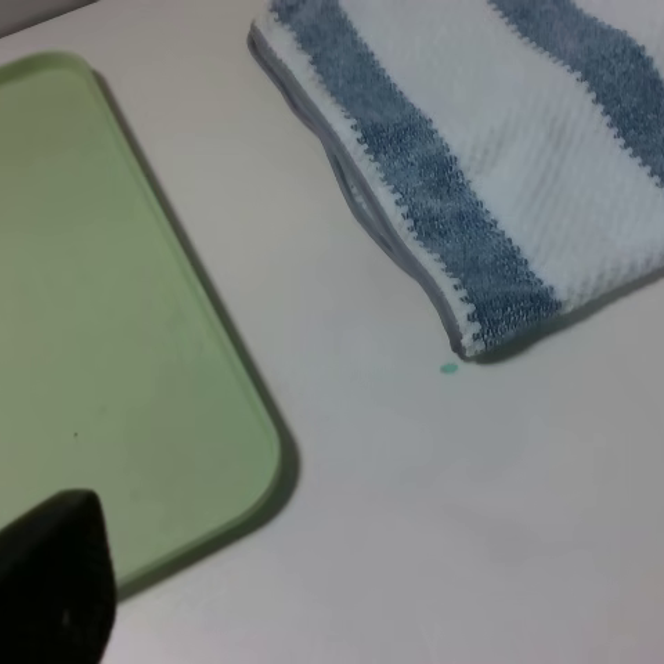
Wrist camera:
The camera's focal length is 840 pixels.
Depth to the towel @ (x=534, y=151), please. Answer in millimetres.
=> 471 millimetres from the camera.
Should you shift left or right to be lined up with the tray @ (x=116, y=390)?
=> Left, no doubt.
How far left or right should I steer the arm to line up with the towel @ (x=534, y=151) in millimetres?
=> From here, 61 millimetres to the right.
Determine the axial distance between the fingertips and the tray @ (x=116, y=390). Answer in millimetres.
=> Roughly 280 millimetres.
